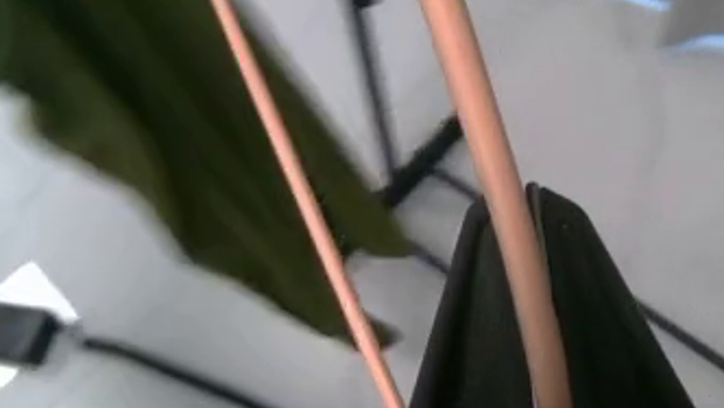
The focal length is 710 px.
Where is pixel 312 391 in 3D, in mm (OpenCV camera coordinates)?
(-75, 299, 1137)

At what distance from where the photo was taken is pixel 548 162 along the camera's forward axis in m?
1.277

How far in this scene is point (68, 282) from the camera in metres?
1.296

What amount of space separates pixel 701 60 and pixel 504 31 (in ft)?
1.307

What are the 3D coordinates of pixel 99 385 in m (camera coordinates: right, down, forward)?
(-0.417, 0.292, 1.192)

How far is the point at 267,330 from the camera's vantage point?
3.934 feet

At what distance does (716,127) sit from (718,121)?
1.7cm

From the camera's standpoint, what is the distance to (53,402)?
3.896 ft

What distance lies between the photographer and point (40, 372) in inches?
47.99

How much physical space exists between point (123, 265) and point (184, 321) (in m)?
0.164

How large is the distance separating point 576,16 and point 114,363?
109.2 cm

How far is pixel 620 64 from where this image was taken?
1361 millimetres

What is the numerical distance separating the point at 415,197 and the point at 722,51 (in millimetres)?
687

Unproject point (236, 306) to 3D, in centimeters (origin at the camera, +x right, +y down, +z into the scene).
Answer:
(-20.6, 17.3, 122.6)

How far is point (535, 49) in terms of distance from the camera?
1.410m

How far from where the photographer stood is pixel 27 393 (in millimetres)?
1202

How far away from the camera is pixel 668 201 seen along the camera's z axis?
1.201 m

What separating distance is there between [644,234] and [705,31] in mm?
456

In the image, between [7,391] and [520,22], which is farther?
[520,22]
